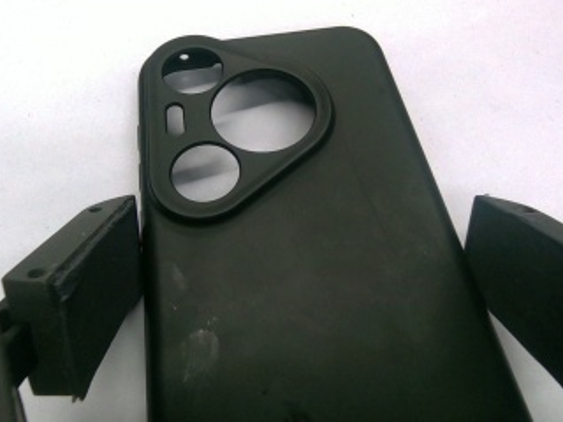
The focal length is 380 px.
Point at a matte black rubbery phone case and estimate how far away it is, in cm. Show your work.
Pixel: (317, 324)
Opposite edges: (142, 234), (450, 223)
Apparent size = √((450 − 142)² + (234 − 223)²) = 308 px
Actual size ≈ 7.3 cm
Distance = focal length × actual size ÷ apparent size = 380 × 7.3 ÷ 308 = 9.0 cm
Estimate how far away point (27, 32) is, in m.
0.140
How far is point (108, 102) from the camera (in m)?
0.125
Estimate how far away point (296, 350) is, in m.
0.081
